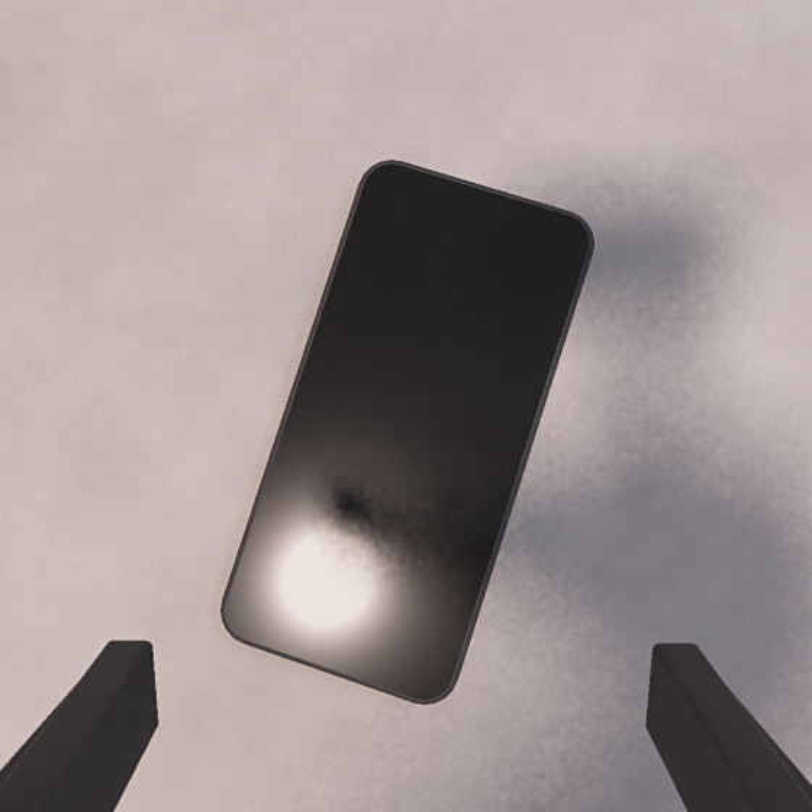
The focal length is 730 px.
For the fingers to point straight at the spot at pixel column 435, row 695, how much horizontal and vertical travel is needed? Right: 0.4 inches and down: 2.4 inches.
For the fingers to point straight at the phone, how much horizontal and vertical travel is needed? Right: 0.1 inches and up: 0.5 inches.
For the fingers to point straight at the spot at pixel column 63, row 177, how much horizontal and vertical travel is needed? Left: 4.3 inches and up: 3.5 inches.
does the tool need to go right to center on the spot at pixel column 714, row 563 Yes.
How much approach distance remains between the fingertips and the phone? 4.2 inches.
